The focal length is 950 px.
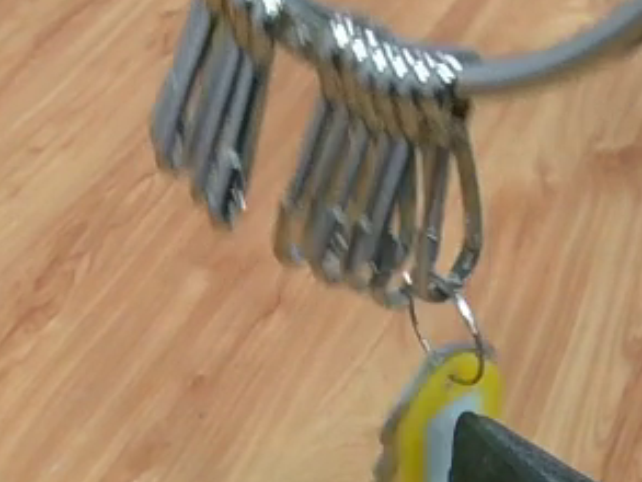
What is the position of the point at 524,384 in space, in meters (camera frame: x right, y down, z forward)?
(0.098, 0.071, 0.471)

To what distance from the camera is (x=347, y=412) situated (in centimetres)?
45.8

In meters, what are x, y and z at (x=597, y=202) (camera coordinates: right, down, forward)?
(0.153, -0.020, 0.559)

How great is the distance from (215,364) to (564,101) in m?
0.289

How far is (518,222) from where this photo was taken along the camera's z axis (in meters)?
0.547

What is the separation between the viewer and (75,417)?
0.453m

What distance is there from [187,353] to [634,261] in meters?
0.243

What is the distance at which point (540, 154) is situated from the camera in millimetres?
586

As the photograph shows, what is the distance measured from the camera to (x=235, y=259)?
526 millimetres

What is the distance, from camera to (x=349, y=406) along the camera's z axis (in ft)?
1.511

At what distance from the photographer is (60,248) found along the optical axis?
0.530 meters

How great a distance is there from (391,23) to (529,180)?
0.173 meters

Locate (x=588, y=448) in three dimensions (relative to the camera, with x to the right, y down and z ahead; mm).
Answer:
(122, 96, 448)

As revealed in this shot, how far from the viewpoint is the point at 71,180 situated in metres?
0.569

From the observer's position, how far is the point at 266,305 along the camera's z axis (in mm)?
503

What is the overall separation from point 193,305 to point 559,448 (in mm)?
196

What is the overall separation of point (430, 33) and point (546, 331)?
258 mm
